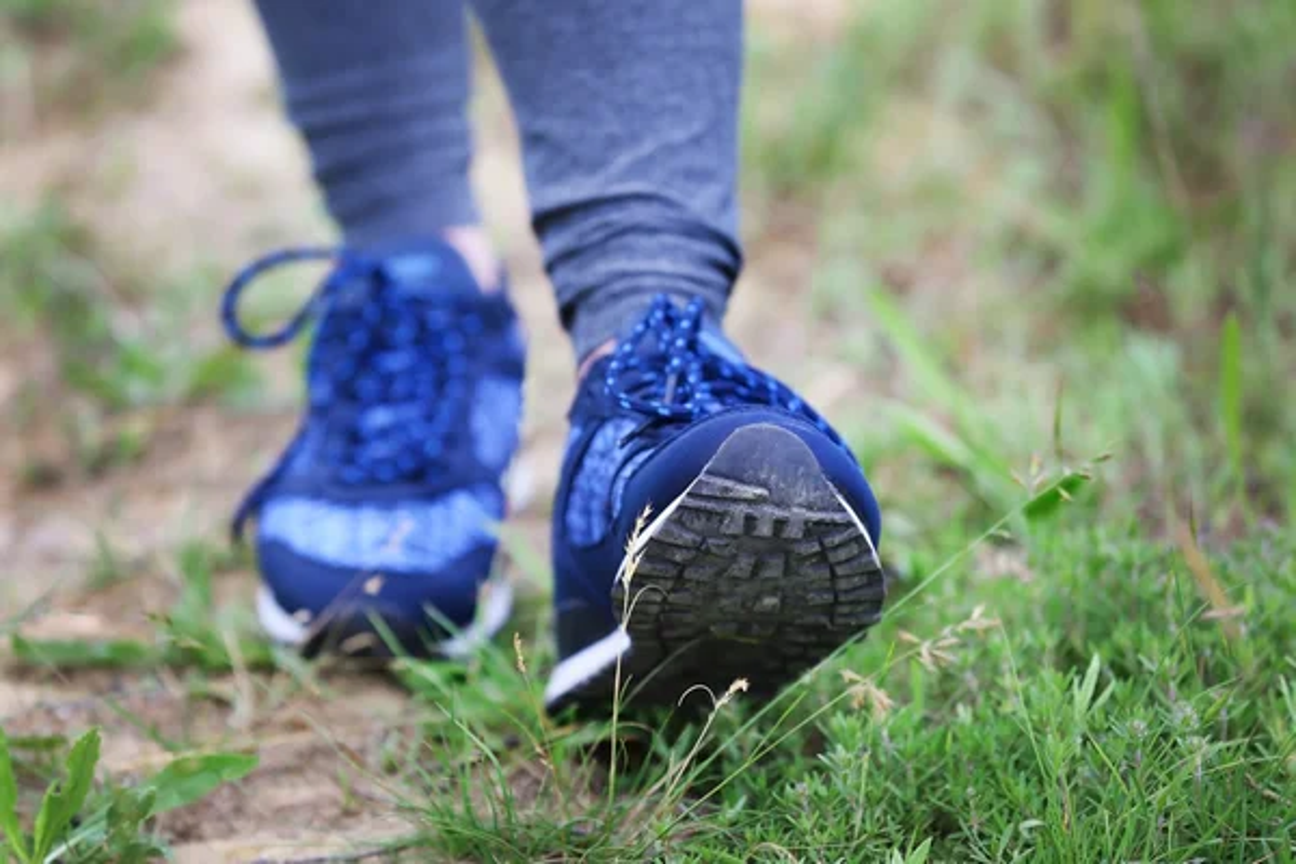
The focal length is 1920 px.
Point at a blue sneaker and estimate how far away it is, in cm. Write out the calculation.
Pixel: (705, 525)
Opposite edges: (692, 305), (713, 690)
Span in the image = sqrt((713 - 692)**2 + (690 - 305)**2) = 386 px
Physical span ~ 12.1 cm
Distance from the camera = focal length * physical span / span in the image = 1920 * 12.1 / 386 = 60.2 cm
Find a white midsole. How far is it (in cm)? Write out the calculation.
Pixel: (450, 646)
Opposite edges: (260, 621), (506, 618)
Span in the image = sqrt((506 - 260)**2 + (621 - 618)**2) = 246 px
Physical span ~ 9.8 cm
Distance from the camera = focal length * physical span / span in the image = 1920 * 9.8 / 246 = 76.5 cm
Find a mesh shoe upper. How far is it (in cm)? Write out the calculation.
Pixel: (389, 435)
Opposite edges: (368, 603), (415, 249)
Span in the image = sqrt((415 - 368)**2 + (603 - 249)**2) = 357 px
Physical span ~ 14.7 cm
Distance from the camera = focal length * physical span / span in the image = 1920 * 14.7 / 357 = 79.1 cm
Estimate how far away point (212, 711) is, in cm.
73.7
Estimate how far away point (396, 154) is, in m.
0.822
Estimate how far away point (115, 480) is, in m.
0.980
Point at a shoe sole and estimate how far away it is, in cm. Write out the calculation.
Pixel: (733, 584)
Opposite edges: (551, 709), (841, 497)
Span in the image = sqrt((841 - 551)**2 + (709 - 497)**2) = 359 px
Physical span ~ 11.1 cm
Distance from the camera = focal length * physical span / span in the image = 1920 * 11.1 / 359 = 59.4 cm
